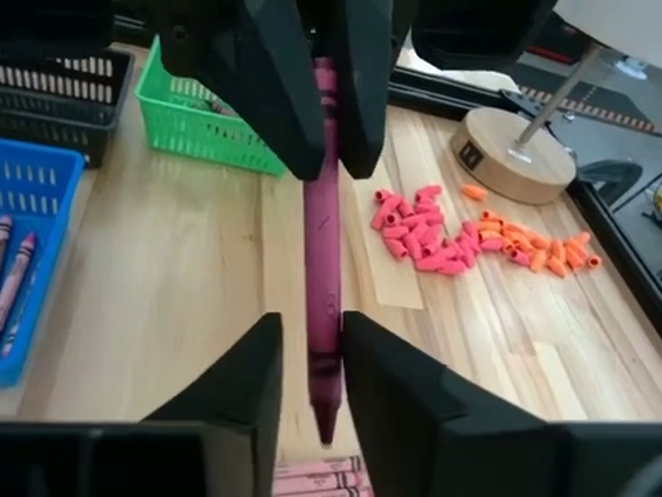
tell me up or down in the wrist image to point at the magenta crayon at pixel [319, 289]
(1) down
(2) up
(2)
